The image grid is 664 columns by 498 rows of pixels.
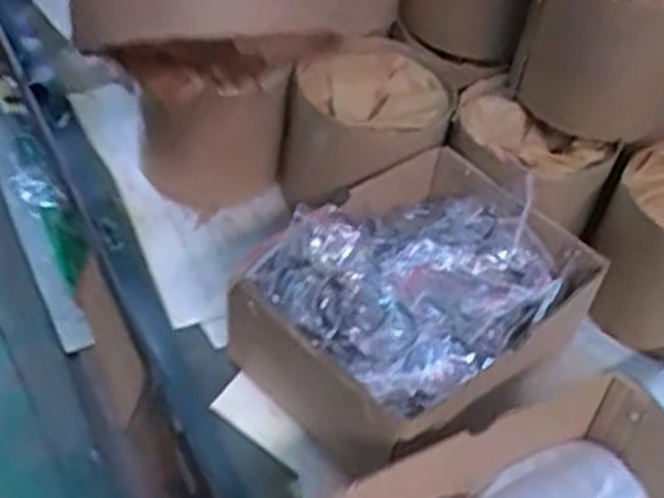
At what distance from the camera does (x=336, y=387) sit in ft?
1.70

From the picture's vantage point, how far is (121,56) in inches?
16.13

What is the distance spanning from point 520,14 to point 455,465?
1.077 feet

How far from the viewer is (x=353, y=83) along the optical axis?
68.6cm

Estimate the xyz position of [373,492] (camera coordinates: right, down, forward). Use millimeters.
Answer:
(31, 184, 688)

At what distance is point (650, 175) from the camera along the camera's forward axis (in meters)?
0.68

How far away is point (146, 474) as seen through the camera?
99.6cm

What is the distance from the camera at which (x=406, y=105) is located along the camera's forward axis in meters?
0.71

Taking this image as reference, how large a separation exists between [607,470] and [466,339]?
0.11 m

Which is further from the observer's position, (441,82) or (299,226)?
(441,82)

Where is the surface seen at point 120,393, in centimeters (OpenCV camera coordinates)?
(-21.4, 14.7, 91.9)

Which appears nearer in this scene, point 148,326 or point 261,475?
point 261,475

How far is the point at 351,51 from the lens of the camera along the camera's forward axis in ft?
2.34

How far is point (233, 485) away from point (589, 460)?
21.3cm

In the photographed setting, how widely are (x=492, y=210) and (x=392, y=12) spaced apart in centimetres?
20.8

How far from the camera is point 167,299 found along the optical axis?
653 mm

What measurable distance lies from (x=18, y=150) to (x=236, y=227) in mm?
671

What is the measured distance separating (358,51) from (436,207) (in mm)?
153

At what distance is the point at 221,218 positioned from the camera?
72.0 cm

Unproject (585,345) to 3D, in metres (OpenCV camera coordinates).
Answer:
(0.184, 0.070, 0.666)

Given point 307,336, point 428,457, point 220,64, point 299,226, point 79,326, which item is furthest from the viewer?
point 79,326

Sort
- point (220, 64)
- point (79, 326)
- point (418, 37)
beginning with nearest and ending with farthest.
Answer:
point (220, 64)
point (418, 37)
point (79, 326)

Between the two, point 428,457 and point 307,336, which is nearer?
point 307,336
